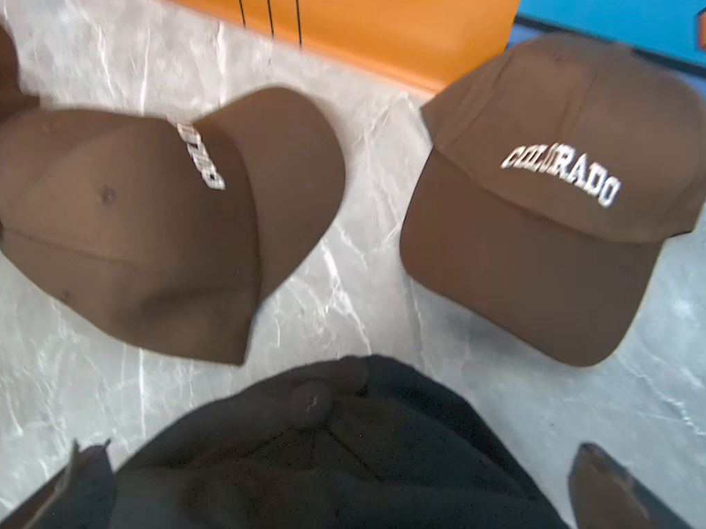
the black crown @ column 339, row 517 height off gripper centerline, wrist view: down by 1 cm
